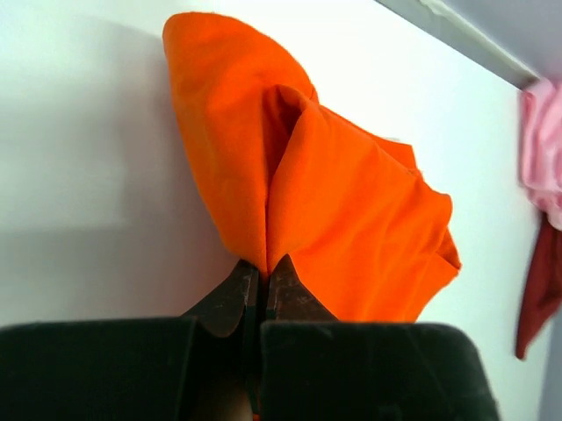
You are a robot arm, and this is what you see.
What's the camera's distance to point (443, 64)? (in inches) A rough figure will do. Answer: 12 inches
Find out if point (400, 159) is farther than 5 inches from the camera
Yes or no? Answer: yes
Estimate depth: point (153, 315). (in inches) A rough figure will do. Answer: 7 inches
